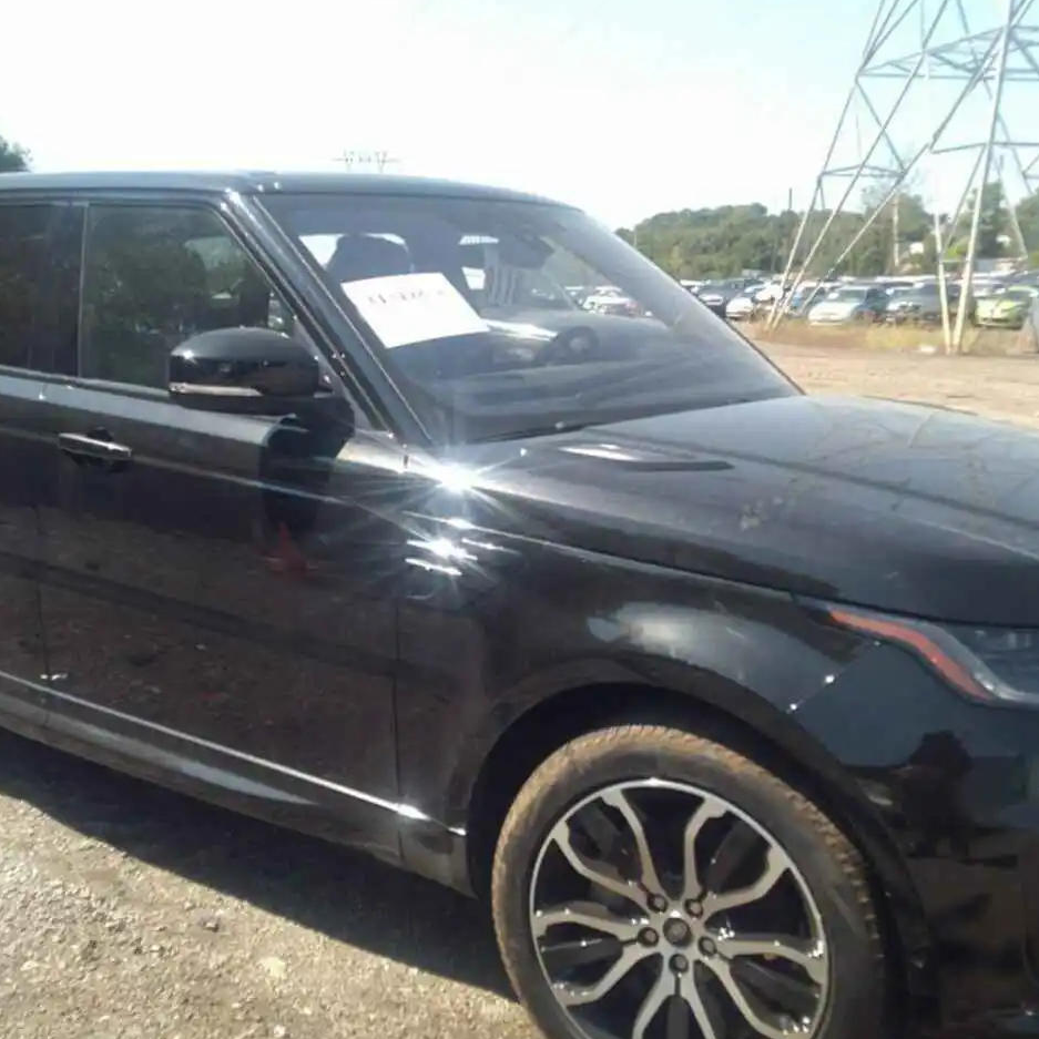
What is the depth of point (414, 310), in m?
3.621
